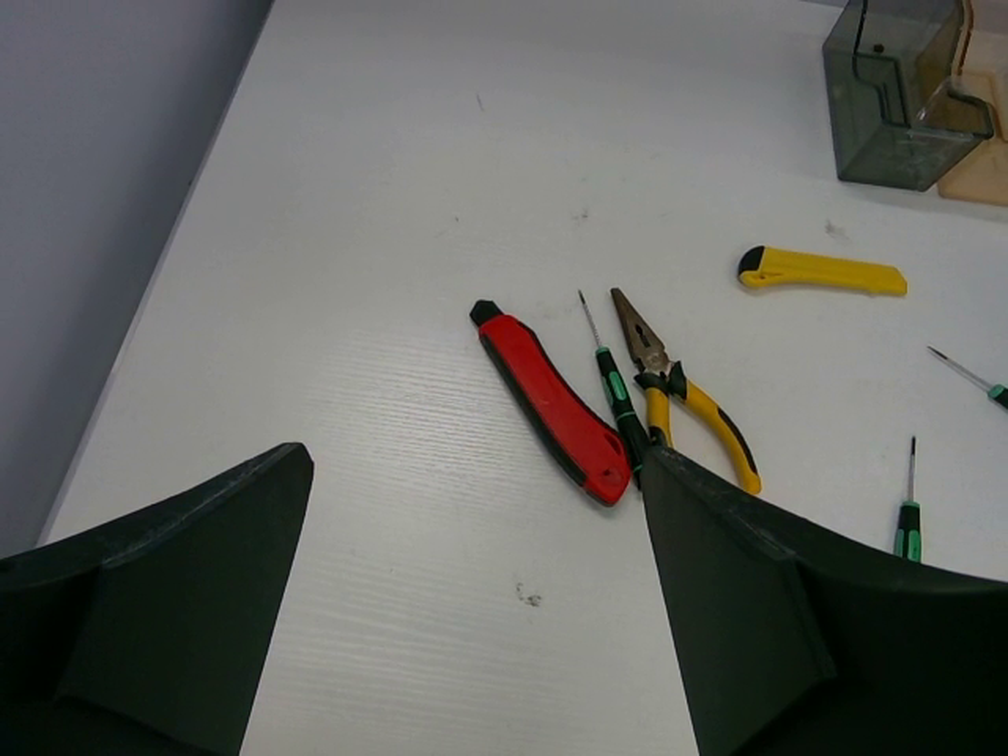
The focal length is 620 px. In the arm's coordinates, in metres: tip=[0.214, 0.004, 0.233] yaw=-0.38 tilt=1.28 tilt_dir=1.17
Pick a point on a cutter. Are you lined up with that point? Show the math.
Cutter: at (550, 402)
Where the gripper would land, going straight down: (466, 566)
Gap right in the picture ≈ 0.048 m
Gap up in the picture ≈ 0.093 m
Picture right, in the arm's axes = (cos(yaw), sin(yaw)) = (cos(-0.38), sin(-0.38)) = (0.929, -0.371)
Picture up, in the arm's axes = (-sin(yaw), cos(yaw)) = (0.371, 0.929)
Move = gap right * picture right + gap up * picture up = 0.048 * (0.929, -0.371) + 0.093 * (0.371, 0.929) = (0.079, 0.069) m
Goal = tip + move = (0.214, 0.004) + (0.079, 0.069) = (0.293, 0.073) m
Length of the move = sqrt(0.079^2 + 0.069^2) = 0.105 m
Lined up (within 0.02 m)? 0.105 >= 0.02, so no
